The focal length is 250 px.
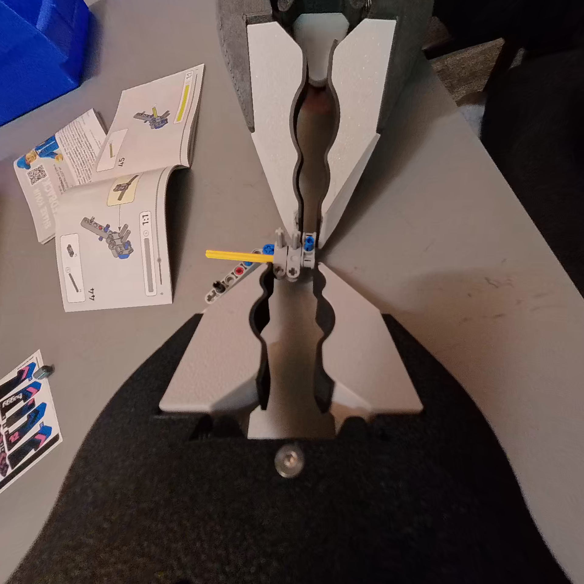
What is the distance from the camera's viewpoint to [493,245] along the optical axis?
0.139m

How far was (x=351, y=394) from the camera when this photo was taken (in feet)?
0.219

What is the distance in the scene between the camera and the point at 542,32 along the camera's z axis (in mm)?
182

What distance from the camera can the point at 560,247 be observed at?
134 mm

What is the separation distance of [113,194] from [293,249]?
0.162m

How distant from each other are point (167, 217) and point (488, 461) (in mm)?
236

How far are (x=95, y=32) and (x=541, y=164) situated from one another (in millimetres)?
554

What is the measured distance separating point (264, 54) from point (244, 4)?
1.9 cm

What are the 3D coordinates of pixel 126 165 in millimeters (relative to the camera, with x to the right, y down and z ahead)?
(-155, -118, 228)

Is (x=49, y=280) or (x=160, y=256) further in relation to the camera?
(x=49, y=280)

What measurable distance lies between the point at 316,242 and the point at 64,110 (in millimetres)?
387

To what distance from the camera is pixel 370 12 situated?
0.337 ft

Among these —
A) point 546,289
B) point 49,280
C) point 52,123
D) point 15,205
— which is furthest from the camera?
point 52,123

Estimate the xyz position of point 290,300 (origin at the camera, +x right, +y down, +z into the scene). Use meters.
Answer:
(-0.001, 0.005, 0.159)

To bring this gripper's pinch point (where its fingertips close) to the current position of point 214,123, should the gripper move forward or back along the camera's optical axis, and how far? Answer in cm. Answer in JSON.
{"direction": "forward", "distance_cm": 7.6}

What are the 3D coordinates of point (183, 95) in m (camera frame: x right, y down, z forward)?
(-0.110, -0.201, 0.250)

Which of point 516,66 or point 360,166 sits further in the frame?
point 516,66

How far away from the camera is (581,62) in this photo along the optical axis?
0.155 metres

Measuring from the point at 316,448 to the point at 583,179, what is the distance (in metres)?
0.206

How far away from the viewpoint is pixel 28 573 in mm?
39

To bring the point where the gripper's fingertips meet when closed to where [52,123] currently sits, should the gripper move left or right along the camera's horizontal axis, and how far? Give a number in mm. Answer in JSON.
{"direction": "left", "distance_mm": 295}

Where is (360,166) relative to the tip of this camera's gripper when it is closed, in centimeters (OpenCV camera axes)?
(3.5, -5.0, -2.7)

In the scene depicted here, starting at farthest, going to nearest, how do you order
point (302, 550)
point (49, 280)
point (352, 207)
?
1. point (49, 280)
2. point (352, 207)
3. point (302, 550)

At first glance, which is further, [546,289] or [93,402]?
[93,402]

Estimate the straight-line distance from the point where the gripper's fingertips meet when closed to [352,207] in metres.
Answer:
0.062

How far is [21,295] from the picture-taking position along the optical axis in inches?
8.75

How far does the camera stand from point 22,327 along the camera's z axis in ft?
0.689
